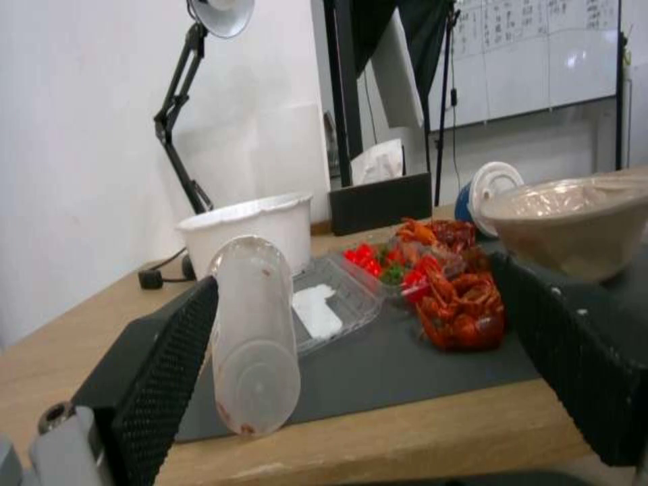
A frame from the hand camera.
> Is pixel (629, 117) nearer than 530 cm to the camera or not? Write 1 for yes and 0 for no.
1
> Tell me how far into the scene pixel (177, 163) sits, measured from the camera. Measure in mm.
714 mm.
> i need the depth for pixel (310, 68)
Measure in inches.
30.8 in.
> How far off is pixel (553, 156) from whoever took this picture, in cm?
294.6 cm.
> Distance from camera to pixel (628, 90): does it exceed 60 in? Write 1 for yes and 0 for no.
1
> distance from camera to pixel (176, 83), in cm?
65.1 cm.
